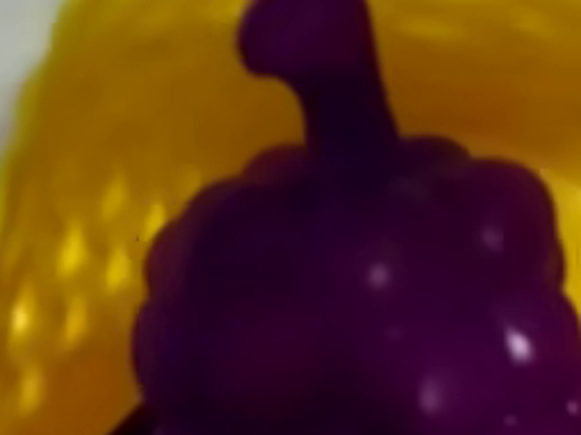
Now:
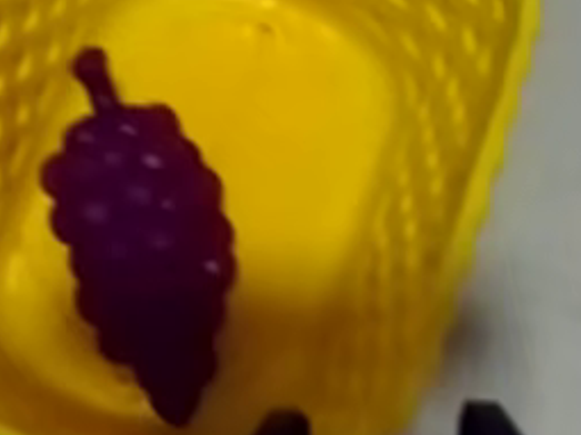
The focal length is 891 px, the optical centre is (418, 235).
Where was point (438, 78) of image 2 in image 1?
out of view
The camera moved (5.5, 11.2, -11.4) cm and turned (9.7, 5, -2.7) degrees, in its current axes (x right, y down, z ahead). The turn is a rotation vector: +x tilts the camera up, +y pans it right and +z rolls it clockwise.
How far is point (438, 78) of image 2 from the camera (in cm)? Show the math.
Match in image 1: out of view, so can't triangulate
Estimated depth ~ 33.4 cm
